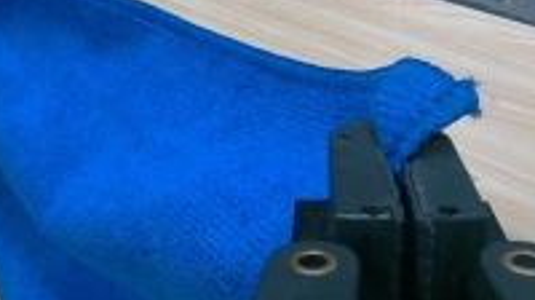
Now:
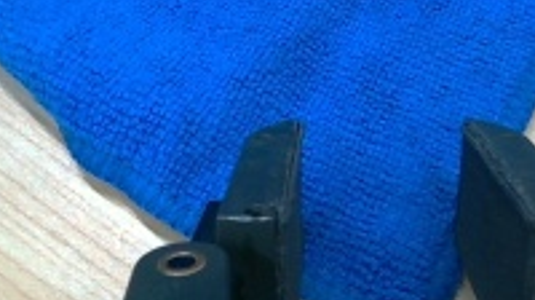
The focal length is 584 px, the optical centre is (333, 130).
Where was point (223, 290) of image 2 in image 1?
on the gripper
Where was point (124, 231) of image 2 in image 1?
out of view
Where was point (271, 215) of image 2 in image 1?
on the gripper
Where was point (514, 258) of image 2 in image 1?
on the gripper
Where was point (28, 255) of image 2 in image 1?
out of view
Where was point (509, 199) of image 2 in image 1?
on the gripper
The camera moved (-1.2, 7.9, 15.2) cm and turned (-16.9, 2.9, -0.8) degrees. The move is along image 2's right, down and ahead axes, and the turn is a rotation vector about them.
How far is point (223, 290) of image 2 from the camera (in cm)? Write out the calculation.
Match in image 1: it moves with the camera, so can't triangulate
Depth ~ 6.3 cm
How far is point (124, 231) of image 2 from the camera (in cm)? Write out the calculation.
Match in image 1: out of view, so can't triangulate
Depth ~ 11.3 cm
